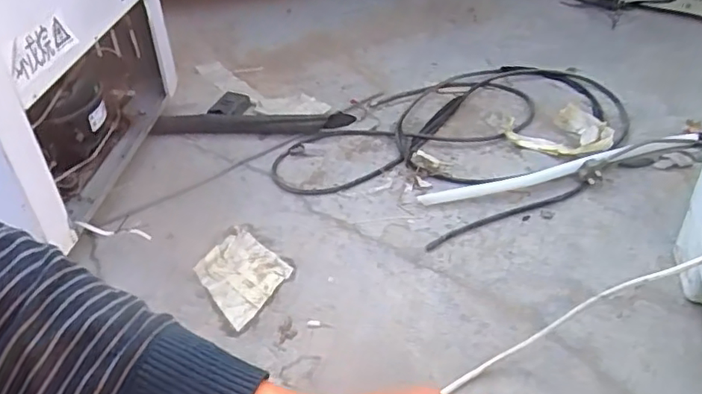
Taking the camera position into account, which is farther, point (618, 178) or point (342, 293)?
point (618, 178)

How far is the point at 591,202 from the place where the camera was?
931 millimetres

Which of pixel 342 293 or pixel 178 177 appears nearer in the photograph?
pixel 342 293

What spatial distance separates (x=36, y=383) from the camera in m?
0.280

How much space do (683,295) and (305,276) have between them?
0.509 meters

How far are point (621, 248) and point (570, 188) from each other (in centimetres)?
14.0

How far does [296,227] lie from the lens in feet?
2.967

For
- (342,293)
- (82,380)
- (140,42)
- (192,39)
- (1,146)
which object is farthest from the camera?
(192,39)

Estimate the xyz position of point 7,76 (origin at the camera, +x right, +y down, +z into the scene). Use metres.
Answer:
(-0.406, -0.143, 0.693)

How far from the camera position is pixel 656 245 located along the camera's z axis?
2.747ft

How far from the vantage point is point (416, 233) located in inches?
35.08

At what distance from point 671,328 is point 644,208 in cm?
23.8

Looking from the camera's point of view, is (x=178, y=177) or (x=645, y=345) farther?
(x=178, y=177)

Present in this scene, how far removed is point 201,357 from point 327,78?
105.7 cm

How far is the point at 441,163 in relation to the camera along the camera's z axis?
1016 millimetres

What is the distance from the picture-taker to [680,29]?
4.601 ft

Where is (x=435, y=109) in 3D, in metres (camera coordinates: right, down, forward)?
(0.170, -0.178, 1.184)

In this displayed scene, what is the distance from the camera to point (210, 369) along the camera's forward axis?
0.297 metres

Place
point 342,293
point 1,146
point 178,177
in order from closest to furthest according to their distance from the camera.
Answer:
1. point 1,146
2. point 342,293
3. point 178,177

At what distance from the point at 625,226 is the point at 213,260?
24.46 inches

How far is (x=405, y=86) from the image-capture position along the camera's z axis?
1260 millimetres

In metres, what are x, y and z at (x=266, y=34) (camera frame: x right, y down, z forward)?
(-0.229, -0.443, 1.596)

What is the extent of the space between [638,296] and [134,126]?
883 millimetres
